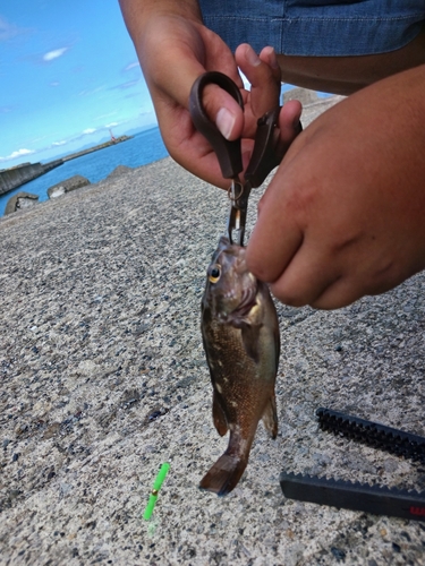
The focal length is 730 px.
Measured end to end, the black tool handle seen at (x=211, y=129) is approximately 7.1 cm.
Measured end to end, the fish seen at (x=238, y=359) is approximately 16.3 cm.
To grasp the black tool handle seen at (x=211, y=129), the gripper must open about 3.3 cm.
The true width of the fish seen at (x=238, y=359) is 4.6 cm.
